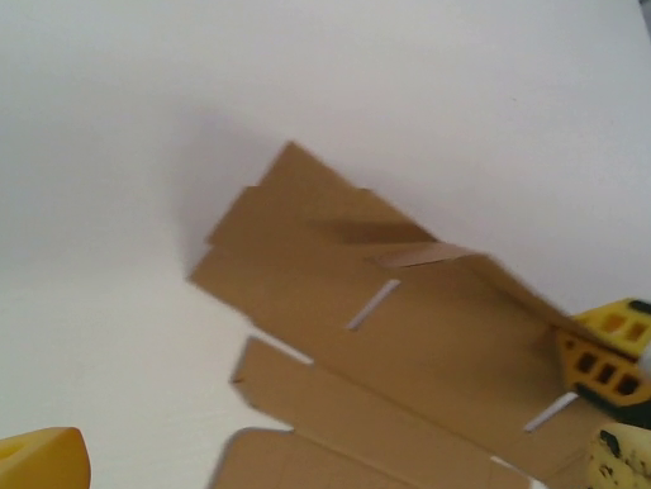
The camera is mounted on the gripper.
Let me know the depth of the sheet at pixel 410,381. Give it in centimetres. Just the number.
29.3
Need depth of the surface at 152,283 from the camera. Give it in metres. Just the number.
0.246
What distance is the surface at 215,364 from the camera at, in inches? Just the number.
9.8
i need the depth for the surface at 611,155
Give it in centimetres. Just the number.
51.1
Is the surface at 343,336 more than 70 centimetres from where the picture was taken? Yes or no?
No
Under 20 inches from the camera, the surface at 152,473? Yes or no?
Yes
